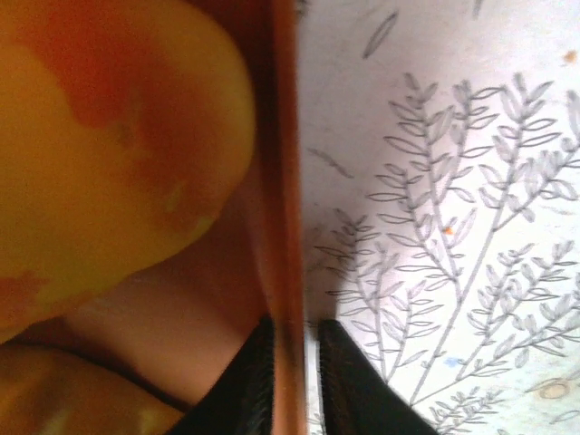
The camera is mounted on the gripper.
sensor-to-golden pastry at (100, 154) distance (centimeters): 5.6
lens-to-surface at (135, 311) distance (centimeters): 9.5
depth to the surface at (135, 235) (centimeters): 6.5
the surface at (435, 205) depth from viewpoint (centimeters): 7.5
range to the surface at (285, 144) (centimeters): 7.0
depth reading for the surface at (468, 114) (centimeters): 6.6
the surface at (100, 60) depth (centimeters): 5.2
Euclidean the golden pastry at (100, 154)–the surface at (468, 114) (centimeters): 6.5
